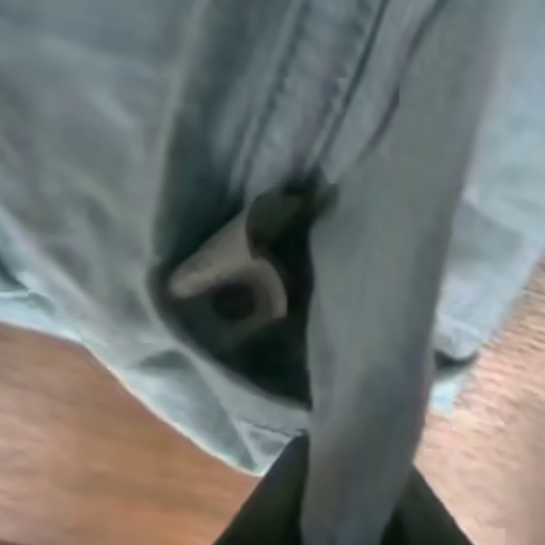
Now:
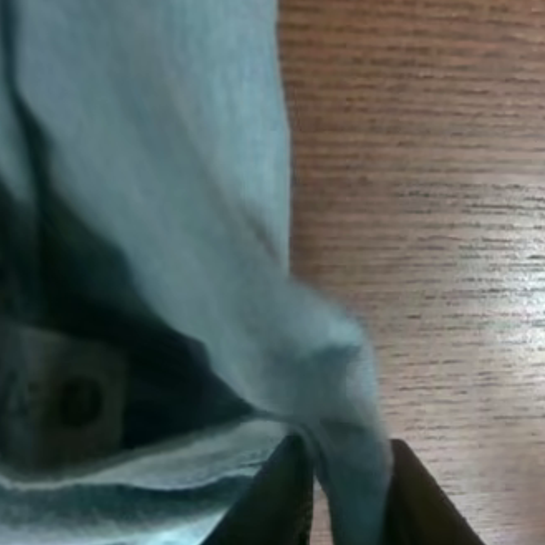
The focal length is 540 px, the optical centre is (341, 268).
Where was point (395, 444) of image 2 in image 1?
on the gripper
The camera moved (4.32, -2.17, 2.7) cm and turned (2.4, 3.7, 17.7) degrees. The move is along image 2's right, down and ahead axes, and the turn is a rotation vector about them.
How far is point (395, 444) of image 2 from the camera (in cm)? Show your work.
Match in image 1: it moves with the camera, so can't triangulate
Estimated depth ≈ 8.8 cm
